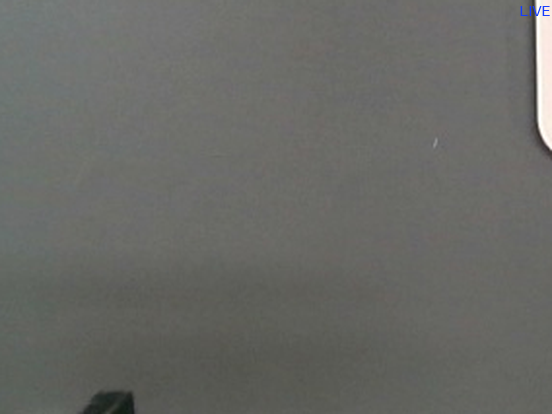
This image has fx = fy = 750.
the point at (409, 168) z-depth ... 55.9 centimeters.
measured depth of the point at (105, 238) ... 61.4 centimeters.
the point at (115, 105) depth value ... 59.0 centimeters.
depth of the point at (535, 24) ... 51.9 centimeters.
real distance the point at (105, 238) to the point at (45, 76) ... 13.2 centimeters.
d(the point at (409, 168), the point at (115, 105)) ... 22.8 centimeters.
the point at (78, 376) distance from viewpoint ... 64.5 centimeters.
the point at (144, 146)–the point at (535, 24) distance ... 30.8 centimeters.
